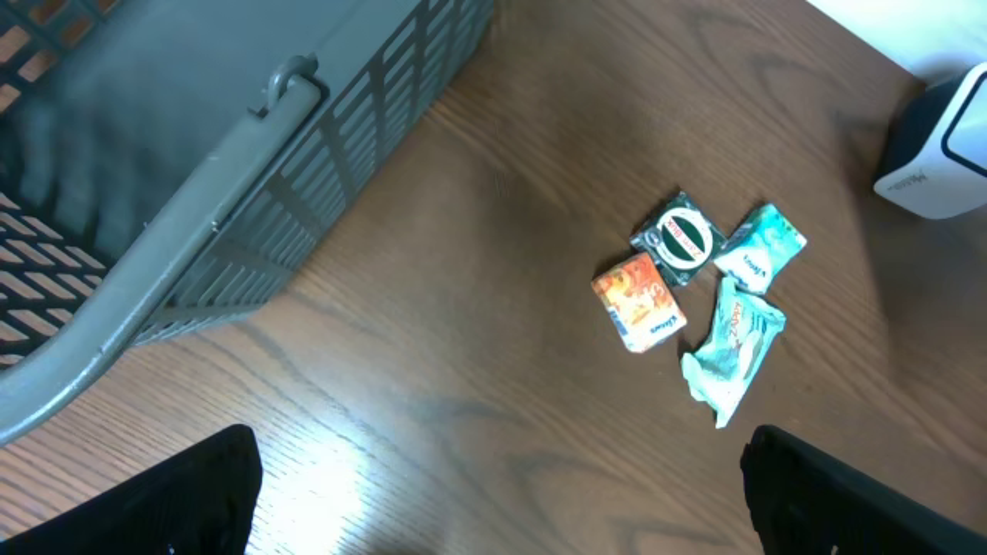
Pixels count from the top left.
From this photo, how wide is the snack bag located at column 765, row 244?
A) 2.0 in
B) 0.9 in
A) 2.0 in

